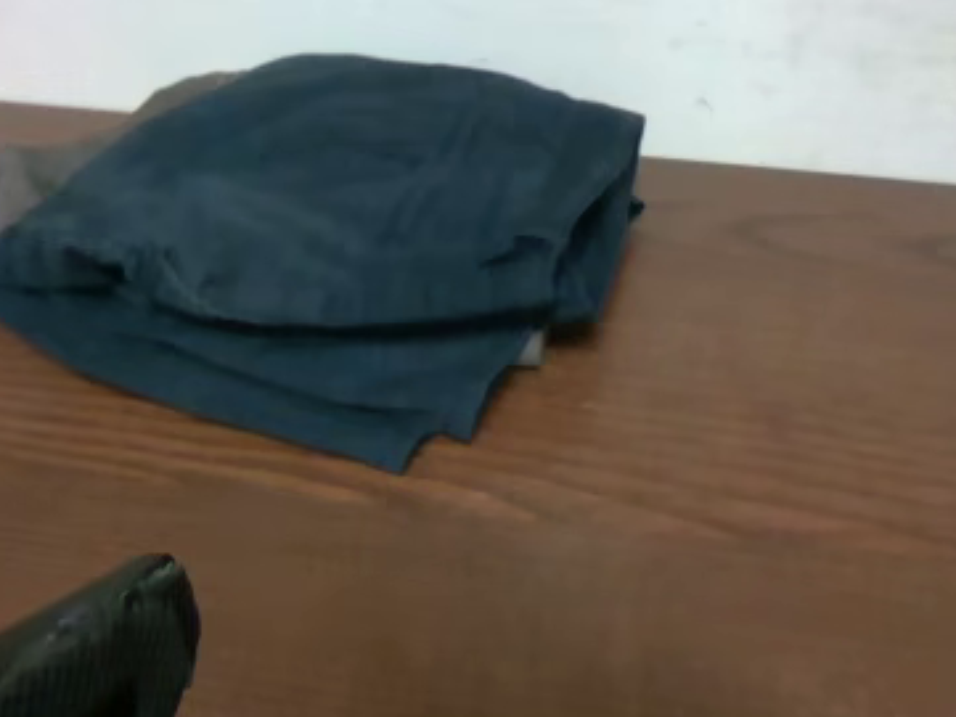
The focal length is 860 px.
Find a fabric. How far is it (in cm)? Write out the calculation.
Position in the image: (300, 263)
Edge pixels: (82, 166), (596, 316)
Span in the image = √((596 − 82)² + (316 − 166)²) = 535 px
True span ≈ 25.4 cm
Distance = focal length × true span / span in the image = 860 × 25.4 / 535 = 40.8 cm
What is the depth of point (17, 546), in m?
0.295
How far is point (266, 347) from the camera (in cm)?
36.7
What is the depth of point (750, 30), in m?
0.568
